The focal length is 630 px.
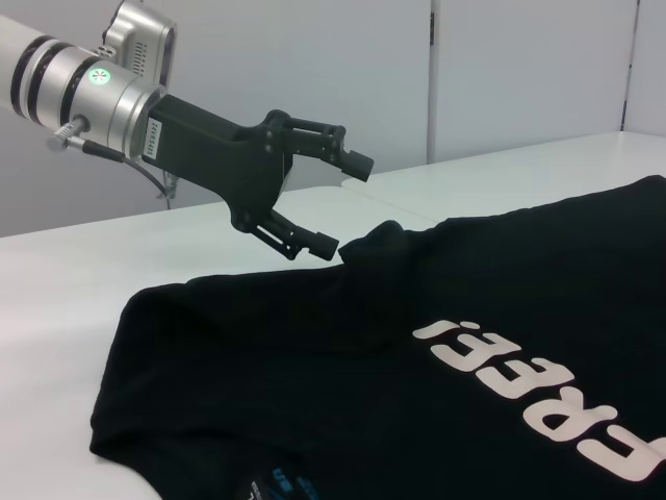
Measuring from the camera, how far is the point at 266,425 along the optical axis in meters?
0.339

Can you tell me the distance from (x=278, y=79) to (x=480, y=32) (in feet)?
1.060

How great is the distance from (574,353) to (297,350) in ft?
0.585

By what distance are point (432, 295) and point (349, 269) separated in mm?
68

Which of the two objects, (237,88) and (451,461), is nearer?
(451,461)

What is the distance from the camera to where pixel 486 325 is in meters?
0.444

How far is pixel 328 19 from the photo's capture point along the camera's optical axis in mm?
869

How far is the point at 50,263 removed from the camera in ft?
1.972

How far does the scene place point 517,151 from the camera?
1027 millimetres

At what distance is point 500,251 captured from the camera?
1.902 feet

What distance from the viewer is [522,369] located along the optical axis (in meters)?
0.388

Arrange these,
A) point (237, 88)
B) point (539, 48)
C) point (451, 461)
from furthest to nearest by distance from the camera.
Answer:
point (539, 48) > point (237, 88) > point (451, 461)

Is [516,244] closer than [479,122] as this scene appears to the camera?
Yes

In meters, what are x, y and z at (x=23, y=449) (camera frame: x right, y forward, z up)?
(-0.166, 0.335, -0.104)

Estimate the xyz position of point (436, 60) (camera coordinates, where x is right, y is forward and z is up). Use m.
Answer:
(0.146, 0.949, 0.285)

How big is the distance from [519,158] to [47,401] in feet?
2.569

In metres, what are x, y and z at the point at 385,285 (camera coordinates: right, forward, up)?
(0.035, 0.482, -0.027)

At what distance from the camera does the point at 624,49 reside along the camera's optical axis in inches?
42.16

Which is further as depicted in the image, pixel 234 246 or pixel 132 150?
pixel 234 246

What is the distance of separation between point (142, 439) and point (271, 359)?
0.097 metres

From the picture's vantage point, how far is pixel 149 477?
308 mm

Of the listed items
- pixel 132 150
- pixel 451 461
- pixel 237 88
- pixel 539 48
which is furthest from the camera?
pixel 539 48

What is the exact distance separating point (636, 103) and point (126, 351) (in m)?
0.999
